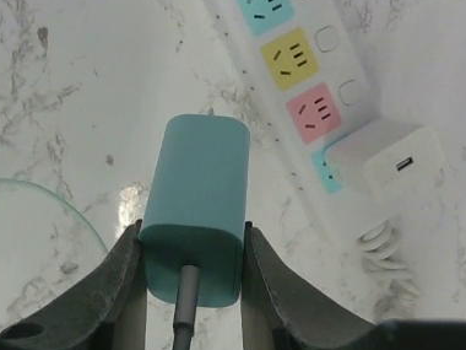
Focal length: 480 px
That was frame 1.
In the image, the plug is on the right.
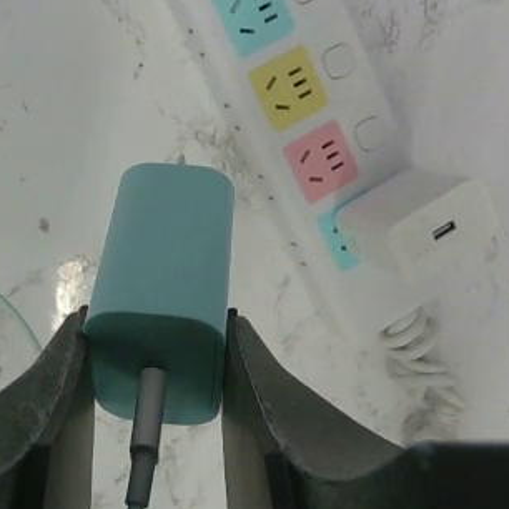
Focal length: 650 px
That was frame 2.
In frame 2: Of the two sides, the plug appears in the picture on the right.
